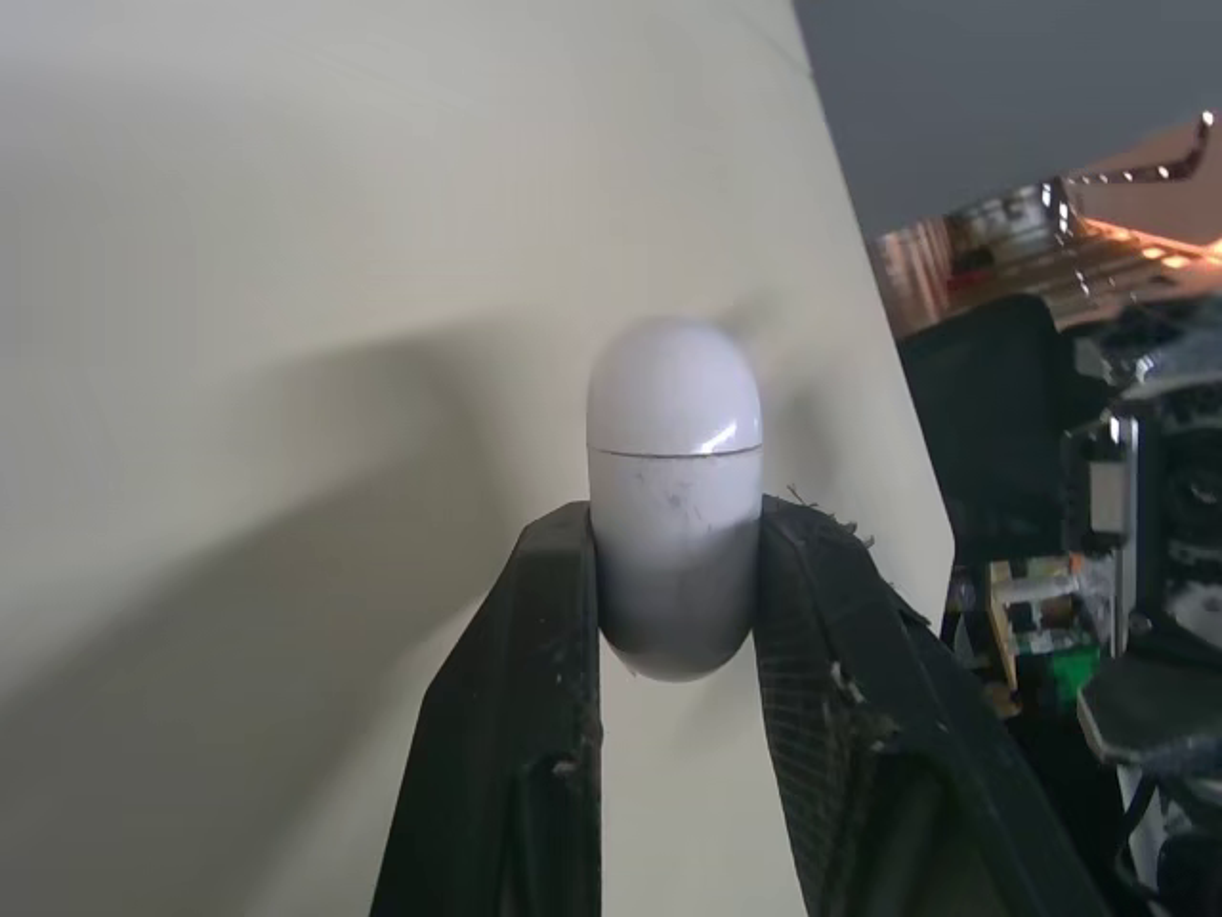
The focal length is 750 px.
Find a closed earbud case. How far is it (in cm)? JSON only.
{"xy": [673, 488], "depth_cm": 8.0}
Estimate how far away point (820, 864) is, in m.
0.067
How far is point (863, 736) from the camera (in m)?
0.059
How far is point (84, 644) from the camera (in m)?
0.081
